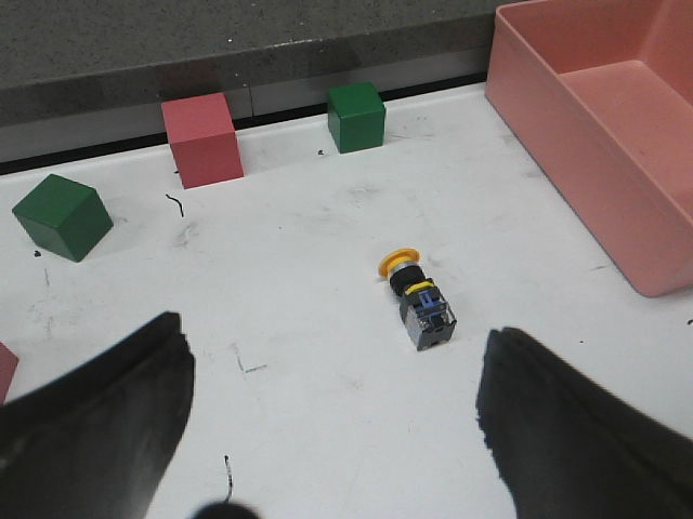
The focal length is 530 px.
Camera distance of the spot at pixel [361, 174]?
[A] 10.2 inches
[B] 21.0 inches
[B] 21.0 inches
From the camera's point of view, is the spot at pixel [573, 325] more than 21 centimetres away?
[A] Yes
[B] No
[A] Yes
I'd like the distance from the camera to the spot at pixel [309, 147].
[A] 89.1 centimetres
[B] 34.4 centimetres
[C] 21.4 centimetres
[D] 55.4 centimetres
[D] 55.4 centimetres
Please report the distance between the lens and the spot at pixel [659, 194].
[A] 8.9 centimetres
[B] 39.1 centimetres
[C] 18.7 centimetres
[B] 39.1 centimetres
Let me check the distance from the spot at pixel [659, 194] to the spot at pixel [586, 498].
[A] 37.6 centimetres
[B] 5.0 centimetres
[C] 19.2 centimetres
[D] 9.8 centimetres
[A] 37.6 centimetres
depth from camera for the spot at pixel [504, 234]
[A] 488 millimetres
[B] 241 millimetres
[A] 488 millimetres
